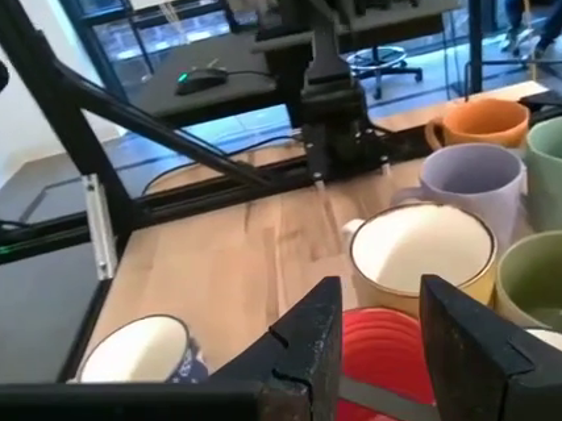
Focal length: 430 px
Is the red mug at x=377, y=345 nearer the camera than pixel x=528, y=165, or is it the reverse?
1. pixel x=528, y=165
2. the red mug at x=377, y=345
2.
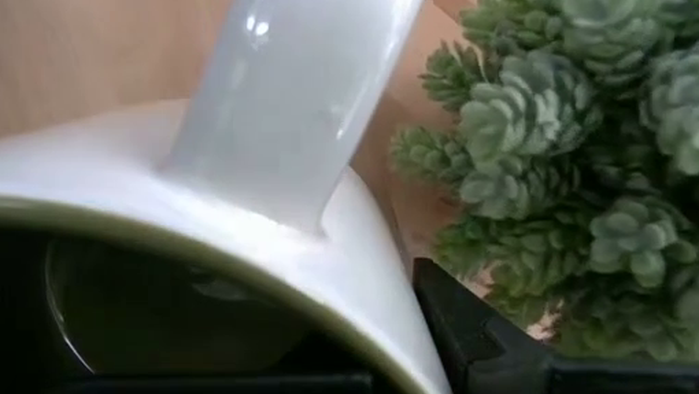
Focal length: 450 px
Is pixel x=299, y=217 nearer the camera than the spiky plant at x=620, y=136, or is it the reverse?
1. the spiky plant at x=620, y=136
2. pixel x=299, y=217
2.
